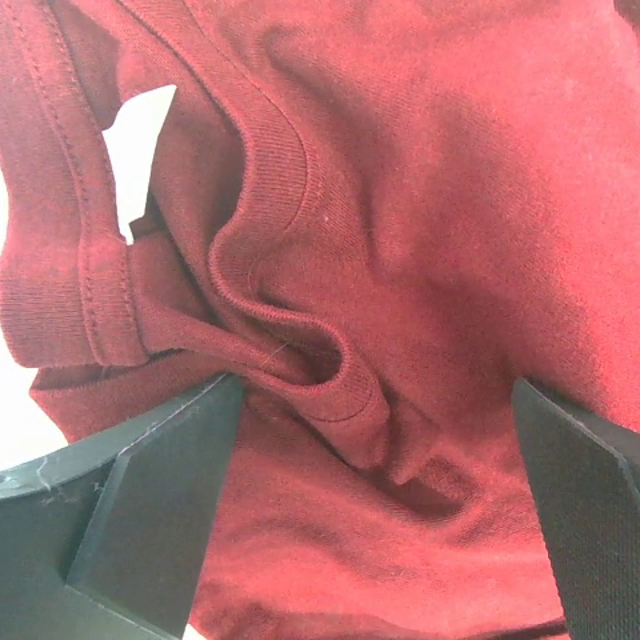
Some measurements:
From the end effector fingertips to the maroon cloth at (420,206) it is six centimetres.
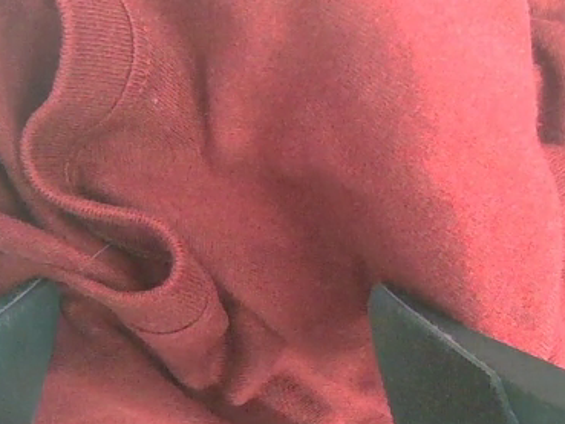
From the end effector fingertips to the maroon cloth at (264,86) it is five centimetres.
